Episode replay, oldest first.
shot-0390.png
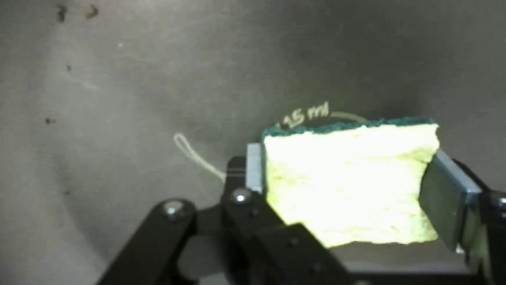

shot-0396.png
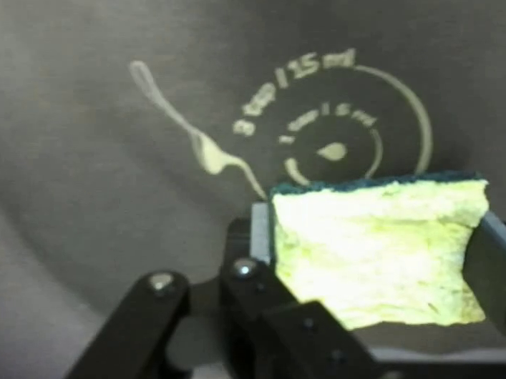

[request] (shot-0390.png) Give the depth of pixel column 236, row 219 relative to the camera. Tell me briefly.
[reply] Close to 4.6in.
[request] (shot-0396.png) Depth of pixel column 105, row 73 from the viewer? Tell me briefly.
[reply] 6.1in.
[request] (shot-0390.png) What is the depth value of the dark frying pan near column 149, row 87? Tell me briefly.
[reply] Depth: 6.5in.
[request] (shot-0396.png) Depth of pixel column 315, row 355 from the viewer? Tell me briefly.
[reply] The camera is 3.5in from pixel column 315, row 355.
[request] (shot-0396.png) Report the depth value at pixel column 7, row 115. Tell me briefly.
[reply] Roughly 6.5in from the viewpoint.
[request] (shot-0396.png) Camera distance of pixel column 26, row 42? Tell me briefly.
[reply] Approximately 6.0in.
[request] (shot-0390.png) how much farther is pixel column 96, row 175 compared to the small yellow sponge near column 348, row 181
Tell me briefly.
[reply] It's 1.2in deeper.
